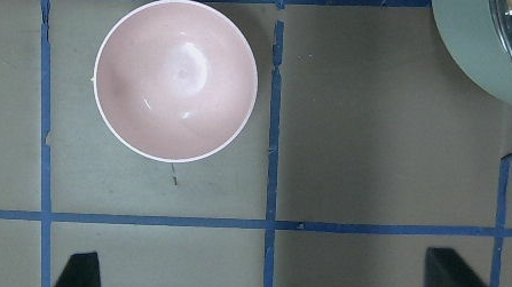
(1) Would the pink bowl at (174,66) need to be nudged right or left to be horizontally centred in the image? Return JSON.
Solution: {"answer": "right"}
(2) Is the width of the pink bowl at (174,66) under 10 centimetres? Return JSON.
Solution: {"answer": false}
